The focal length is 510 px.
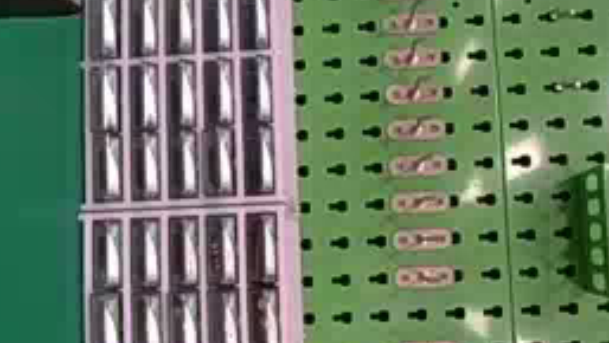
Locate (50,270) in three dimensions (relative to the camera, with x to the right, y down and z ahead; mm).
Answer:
(-246, 97, 504)

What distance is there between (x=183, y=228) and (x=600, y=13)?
2.027 feet

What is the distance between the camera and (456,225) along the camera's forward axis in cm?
67.0

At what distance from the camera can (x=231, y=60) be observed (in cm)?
57.6

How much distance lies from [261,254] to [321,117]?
9.70 inches

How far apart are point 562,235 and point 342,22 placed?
1.382ft

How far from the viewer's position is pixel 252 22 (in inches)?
22.88

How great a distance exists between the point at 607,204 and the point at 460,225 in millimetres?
177

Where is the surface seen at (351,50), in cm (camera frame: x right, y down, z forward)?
(6.7, -16.6, 72.1)

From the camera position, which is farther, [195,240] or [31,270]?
[195,240]

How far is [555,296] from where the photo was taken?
0.642 meters

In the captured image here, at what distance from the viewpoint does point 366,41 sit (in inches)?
28.37

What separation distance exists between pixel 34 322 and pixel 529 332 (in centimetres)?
57.2

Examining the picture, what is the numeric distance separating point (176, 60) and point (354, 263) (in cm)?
33.5

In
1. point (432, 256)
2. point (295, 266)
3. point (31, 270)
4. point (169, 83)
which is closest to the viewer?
point (31, 270)

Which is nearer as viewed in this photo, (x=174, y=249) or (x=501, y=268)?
(x=174, y=249)

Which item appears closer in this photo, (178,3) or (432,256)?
(178,3)

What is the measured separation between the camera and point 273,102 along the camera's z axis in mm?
562

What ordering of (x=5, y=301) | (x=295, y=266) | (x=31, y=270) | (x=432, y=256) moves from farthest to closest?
(x=432, y=256) > (x=295, y=266) > (x=31, y=270) > (x=5, y=301)

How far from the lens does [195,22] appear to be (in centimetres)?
58.4

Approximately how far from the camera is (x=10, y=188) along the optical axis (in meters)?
0.456

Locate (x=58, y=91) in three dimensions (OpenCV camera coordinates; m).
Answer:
(-0.251, -0.081, 0.544)

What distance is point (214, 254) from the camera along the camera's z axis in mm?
542
